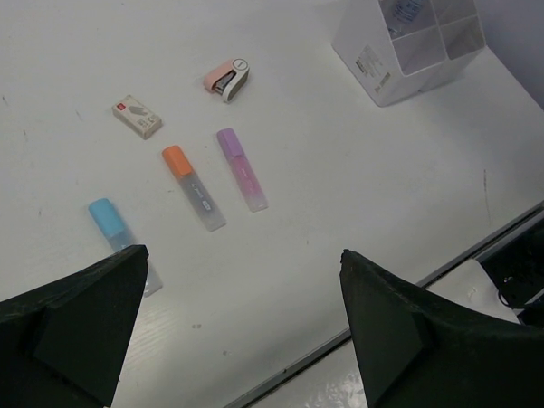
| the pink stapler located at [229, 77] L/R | left |
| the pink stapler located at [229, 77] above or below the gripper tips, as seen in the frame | above |
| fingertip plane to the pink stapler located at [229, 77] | 374 mm |
